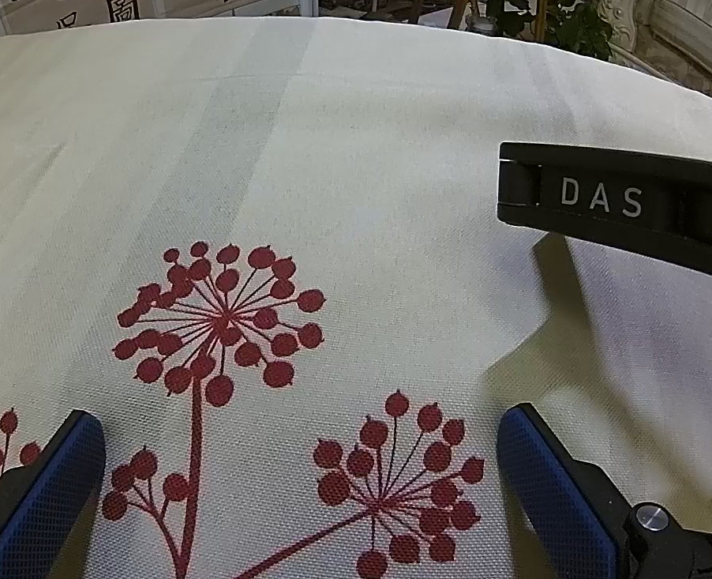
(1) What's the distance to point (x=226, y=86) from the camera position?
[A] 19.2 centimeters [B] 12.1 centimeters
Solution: A
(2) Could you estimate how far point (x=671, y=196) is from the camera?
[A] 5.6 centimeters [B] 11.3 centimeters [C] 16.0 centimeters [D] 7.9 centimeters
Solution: D
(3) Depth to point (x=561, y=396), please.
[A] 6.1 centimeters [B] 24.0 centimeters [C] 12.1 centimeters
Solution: C
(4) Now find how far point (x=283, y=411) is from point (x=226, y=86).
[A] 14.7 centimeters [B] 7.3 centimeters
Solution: A
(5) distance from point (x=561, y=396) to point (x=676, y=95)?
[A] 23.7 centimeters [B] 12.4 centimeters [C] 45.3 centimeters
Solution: A
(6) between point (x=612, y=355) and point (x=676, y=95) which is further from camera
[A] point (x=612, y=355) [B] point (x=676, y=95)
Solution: B
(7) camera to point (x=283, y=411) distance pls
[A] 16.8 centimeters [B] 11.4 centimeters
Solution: B
